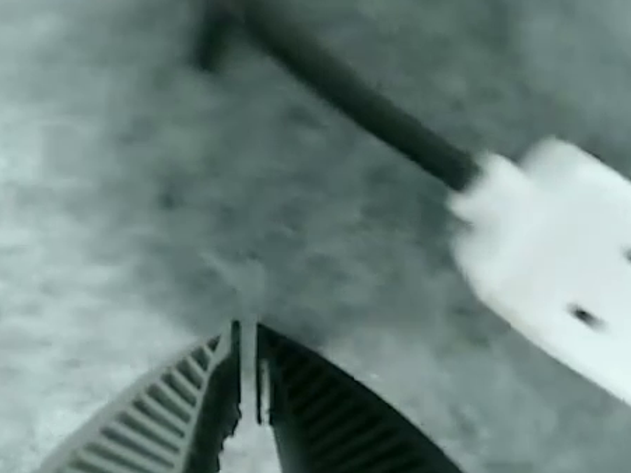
- the white four-slot outlet @ (610, 281) z-depth: 0.10 metres
- dist the white four-slot outlet @ (610, 281) to the spot at (403, 400): 0.05 metres
- the spot at (406, 112) depth value: 0.11 metres
- depth reading for the spot at (354, 435): 0.09 metres
- depth order the spot at (465, 452) vs the spot at (202, 360) - farther: the spot at (465, 452)
- the spot at (4, 216) range from camera: 0.12 metres
